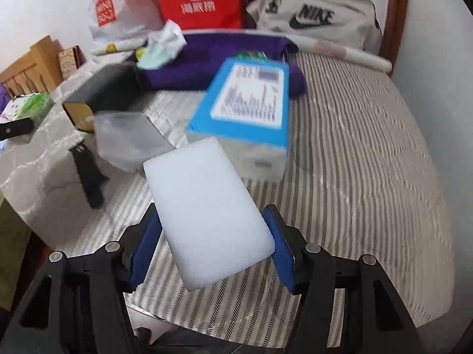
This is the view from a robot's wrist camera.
Can you tell whether the white foam block is broader than 1.1 inches?

yes

How far apart, point to point, are the purple towel at (178,76) and the white foam block at (217,232) in inches?

10.8 inches or so.

Could you check which is nearer to the camera, the white foam block or the purple towel at (178,76)?

The white foam block is the nearer one.

